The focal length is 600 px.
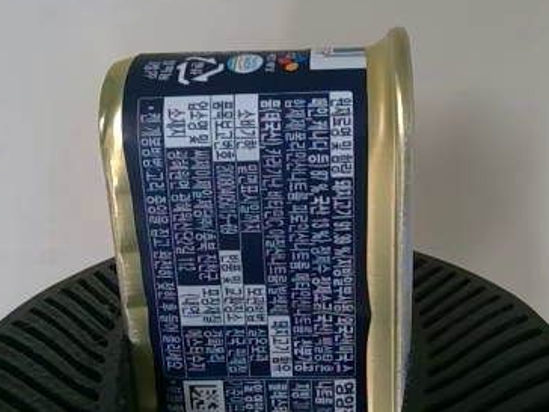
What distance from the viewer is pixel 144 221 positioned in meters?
0.090

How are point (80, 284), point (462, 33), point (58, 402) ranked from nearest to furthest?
point (58, 402), point (80, 284), point (462, 33)

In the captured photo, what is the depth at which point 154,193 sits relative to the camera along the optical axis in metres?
0.089

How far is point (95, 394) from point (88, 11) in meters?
0.127

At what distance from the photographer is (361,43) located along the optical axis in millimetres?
177

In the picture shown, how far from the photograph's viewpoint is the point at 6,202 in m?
0.188

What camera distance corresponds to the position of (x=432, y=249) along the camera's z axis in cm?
18.6

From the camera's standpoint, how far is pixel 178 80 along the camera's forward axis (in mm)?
88

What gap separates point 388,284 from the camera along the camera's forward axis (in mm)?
88

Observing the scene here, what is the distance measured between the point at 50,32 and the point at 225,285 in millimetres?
121

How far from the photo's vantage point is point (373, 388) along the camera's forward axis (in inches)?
3.58

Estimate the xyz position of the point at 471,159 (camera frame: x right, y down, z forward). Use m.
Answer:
(0.061, -0.014, 0.181)

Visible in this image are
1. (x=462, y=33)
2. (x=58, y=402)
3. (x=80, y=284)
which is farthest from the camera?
(x=462, y=33)

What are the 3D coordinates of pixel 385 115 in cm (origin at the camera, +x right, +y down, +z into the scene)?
(1.6, -1.3, 8.4)

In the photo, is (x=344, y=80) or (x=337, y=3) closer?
(x=344, y=80)

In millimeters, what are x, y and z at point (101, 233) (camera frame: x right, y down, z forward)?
(-53, 9, 189)

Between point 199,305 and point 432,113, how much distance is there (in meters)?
0.114

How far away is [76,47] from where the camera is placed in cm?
18.0

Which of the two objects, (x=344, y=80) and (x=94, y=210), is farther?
(x=94, y=210)

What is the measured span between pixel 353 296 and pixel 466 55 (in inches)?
4.51

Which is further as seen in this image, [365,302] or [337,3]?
[337,3]

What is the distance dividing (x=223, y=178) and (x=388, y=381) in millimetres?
40

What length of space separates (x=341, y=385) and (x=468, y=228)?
108mm
